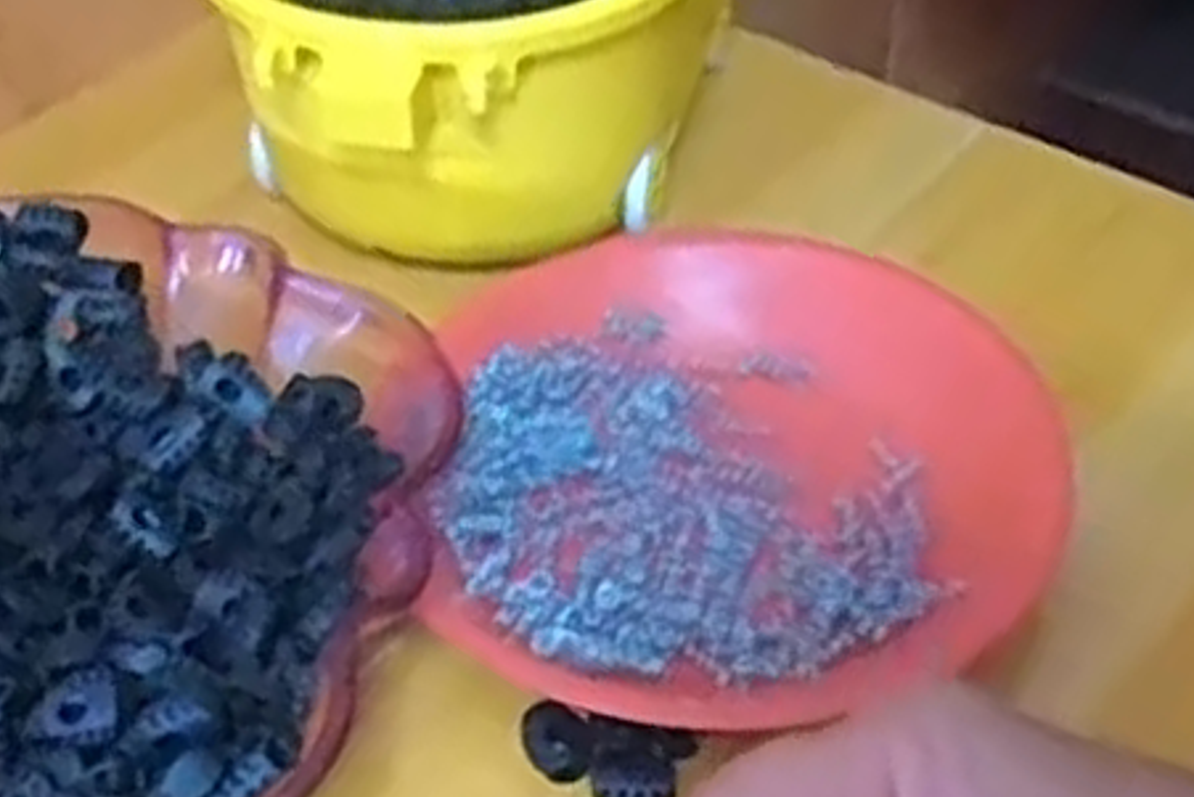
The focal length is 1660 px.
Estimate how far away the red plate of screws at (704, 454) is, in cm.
48.7
